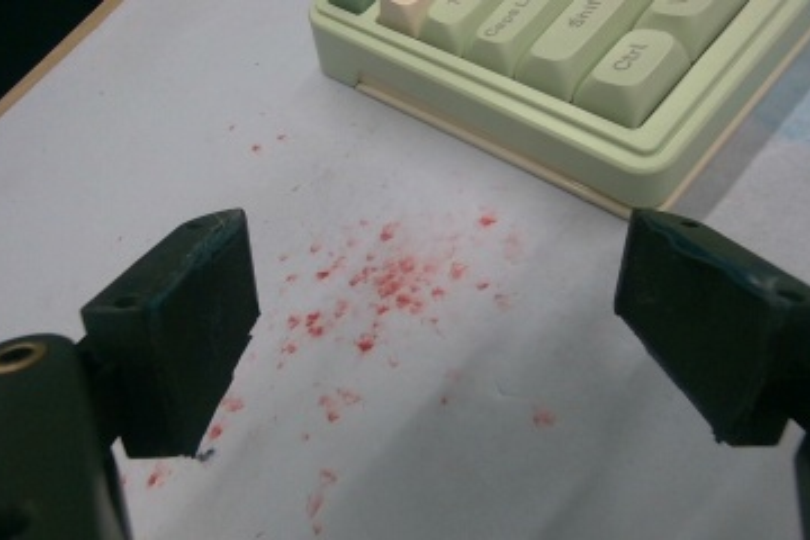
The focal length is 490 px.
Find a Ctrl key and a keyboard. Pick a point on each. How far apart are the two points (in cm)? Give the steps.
Ctrl key: at (635, 75), depth ≈ 11.1 cm
Keyboard: at (601, 91), depth ≈ 11.5 cm
Gap in the image plane ≈ 0.7 cm
Depth gap = 11.5 − 11.1 = 0.4 cm
Distance = √(gap in the image plane² + depth gap²) = √(0.7² + 0.4²) = 0.8 cm
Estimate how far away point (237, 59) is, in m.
0.240
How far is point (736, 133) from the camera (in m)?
0.126
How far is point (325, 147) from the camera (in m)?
0.185
